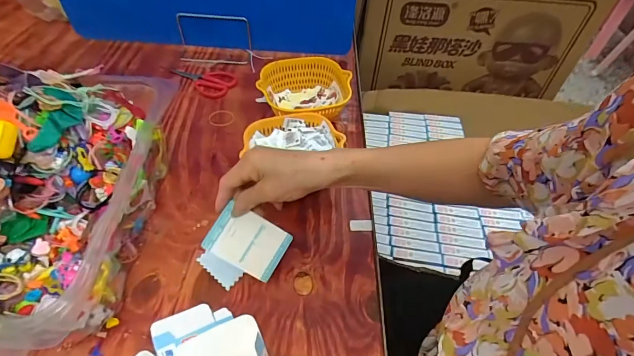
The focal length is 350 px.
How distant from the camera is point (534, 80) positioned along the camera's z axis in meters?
0.89

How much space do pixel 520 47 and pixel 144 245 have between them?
2.951ft

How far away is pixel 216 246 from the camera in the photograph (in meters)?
0.39

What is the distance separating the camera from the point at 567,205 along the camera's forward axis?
0.26 m

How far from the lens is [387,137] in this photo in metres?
0.84

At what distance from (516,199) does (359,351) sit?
0.24m

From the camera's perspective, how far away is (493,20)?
2.562 feet

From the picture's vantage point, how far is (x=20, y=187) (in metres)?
0.40

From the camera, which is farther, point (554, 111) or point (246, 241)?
point (554, 111)

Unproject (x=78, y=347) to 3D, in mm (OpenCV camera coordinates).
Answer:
(-260, 185, 377)

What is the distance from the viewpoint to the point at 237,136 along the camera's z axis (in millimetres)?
593

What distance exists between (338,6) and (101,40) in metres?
0.54

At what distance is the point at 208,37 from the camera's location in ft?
2.49

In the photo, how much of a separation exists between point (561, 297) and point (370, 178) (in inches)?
8.12

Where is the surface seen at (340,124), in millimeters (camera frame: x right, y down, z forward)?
(41, -96, 615)

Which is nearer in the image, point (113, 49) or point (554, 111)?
point (113, 49)

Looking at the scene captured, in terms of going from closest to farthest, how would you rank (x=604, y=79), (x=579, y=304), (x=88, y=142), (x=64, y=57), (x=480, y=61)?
(x=579, y=304) → (x=88, y=142) → (x=64, y=57) → (x=480, y=61) → (x=604, y=79)

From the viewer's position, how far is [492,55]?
84.8 centimetres

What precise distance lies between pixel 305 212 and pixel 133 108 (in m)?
0.27

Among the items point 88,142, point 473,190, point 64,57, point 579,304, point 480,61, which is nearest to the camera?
point 579,304

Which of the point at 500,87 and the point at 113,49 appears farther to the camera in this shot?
the point at 500,87

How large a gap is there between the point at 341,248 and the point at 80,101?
1.260 ft

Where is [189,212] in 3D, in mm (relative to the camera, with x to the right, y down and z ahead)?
(-182, 50, 494)
